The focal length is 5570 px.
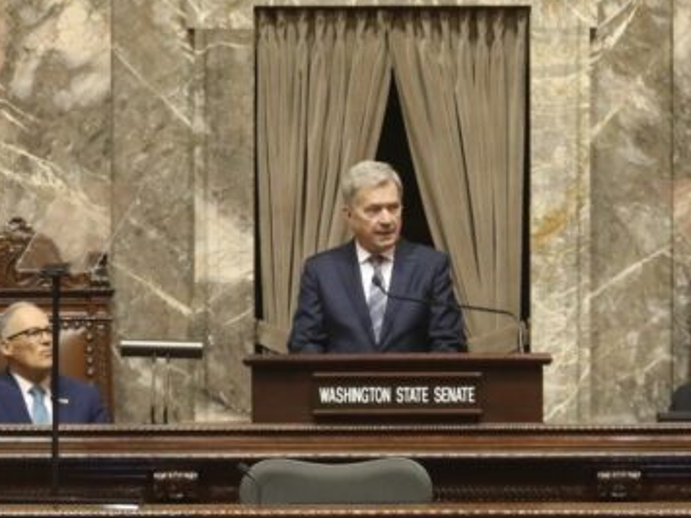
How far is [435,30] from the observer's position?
2547 centimetres

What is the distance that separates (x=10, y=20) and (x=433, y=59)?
6.36 feet

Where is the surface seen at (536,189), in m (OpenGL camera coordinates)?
(0.87, 0.31, -25.28)

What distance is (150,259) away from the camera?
25.2m

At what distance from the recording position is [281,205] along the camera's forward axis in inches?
1000

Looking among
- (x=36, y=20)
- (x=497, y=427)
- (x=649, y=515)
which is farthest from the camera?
(x=36, y=20)

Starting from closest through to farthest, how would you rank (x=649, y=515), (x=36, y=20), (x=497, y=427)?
1. (x=649, y=515)
2. (x=497, y=427)
3. (x=36, y=20)

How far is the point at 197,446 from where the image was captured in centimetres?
1889

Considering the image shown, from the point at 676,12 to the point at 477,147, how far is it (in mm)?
1102

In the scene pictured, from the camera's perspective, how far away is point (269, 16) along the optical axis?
25.5m

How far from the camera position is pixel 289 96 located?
83.5 feet

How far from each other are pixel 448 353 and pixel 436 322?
0.85 m

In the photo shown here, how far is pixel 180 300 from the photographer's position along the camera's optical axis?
82.8 ft

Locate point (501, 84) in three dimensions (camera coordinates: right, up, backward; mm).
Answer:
(712, 796, -25438)

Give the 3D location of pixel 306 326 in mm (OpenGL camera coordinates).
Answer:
(-151, -261, -21642)

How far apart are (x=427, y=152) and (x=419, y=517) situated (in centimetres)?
942

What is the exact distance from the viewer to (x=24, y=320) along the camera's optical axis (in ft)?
71.1

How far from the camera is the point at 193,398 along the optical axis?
25.2 m

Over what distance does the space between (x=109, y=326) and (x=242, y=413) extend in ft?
3.00

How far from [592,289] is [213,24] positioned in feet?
6.91

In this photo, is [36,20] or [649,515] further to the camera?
[36,20]

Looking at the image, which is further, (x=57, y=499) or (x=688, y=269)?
(x=688, y=269)

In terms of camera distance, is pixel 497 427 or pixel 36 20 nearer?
pixel 497 427
